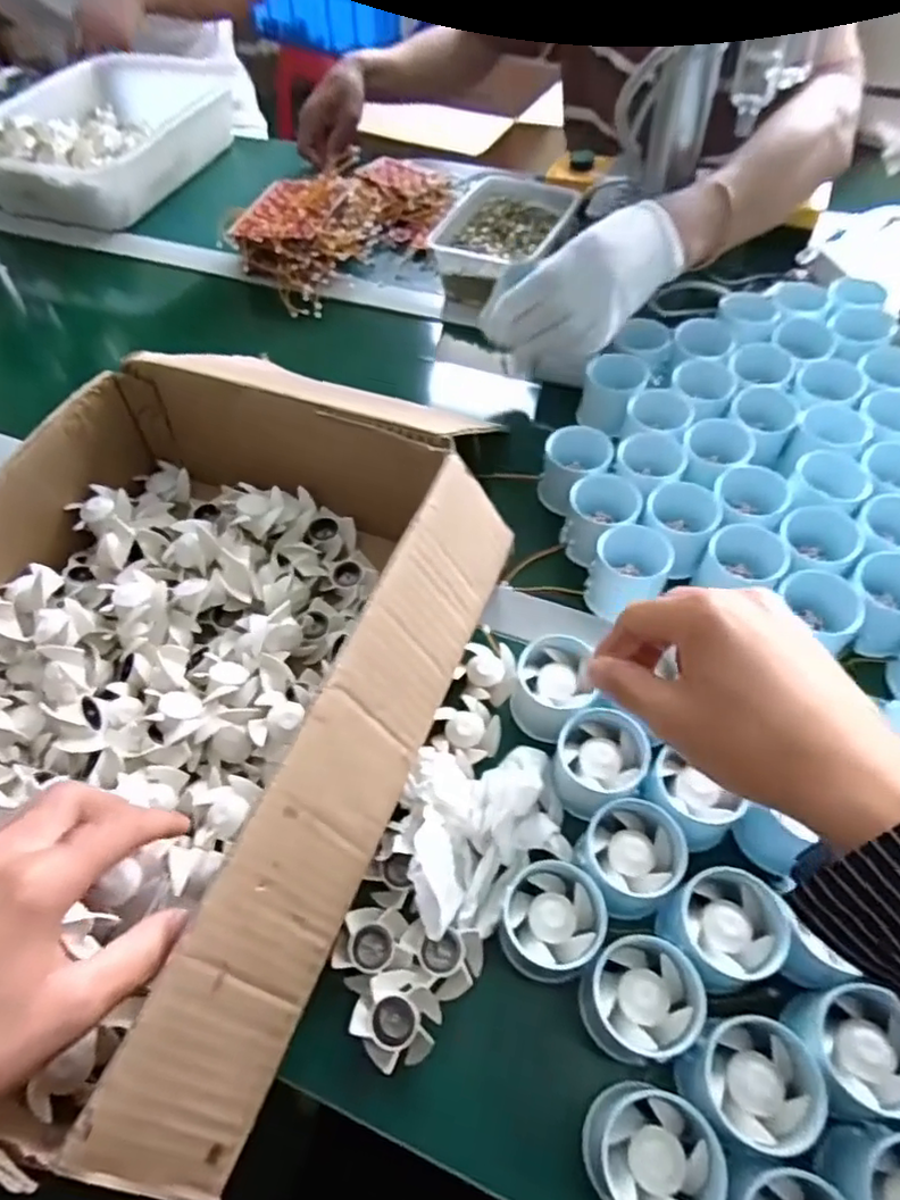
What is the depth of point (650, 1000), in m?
0.330
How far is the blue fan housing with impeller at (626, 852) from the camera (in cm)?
39.0
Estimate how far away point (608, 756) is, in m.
0.400
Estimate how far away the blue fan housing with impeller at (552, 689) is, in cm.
46.2
